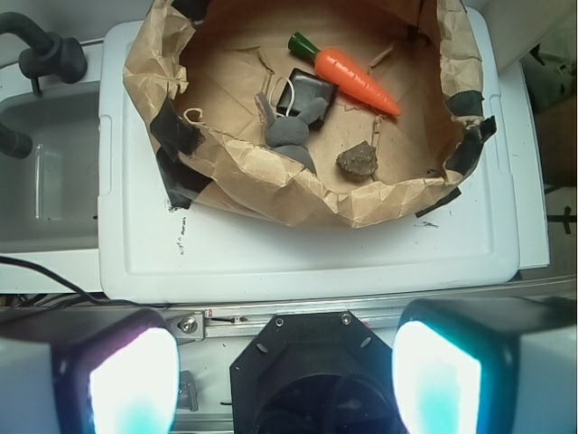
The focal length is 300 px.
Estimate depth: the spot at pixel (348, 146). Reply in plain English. I'd say 0.294 m.
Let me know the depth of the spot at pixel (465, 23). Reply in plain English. Somewhere near 0.200 m.
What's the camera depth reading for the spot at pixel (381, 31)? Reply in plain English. 0.295 m from the camera.
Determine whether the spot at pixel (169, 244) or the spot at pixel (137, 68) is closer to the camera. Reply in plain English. That would be the spot at pixel (137, 68).
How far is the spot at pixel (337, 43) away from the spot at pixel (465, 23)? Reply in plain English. Around 0.128 m.
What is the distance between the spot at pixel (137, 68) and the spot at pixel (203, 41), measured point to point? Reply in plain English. Around 0.115 m.
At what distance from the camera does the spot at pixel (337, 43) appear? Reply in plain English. The camera is 0.297 m from the spot at pixel (337, 43).
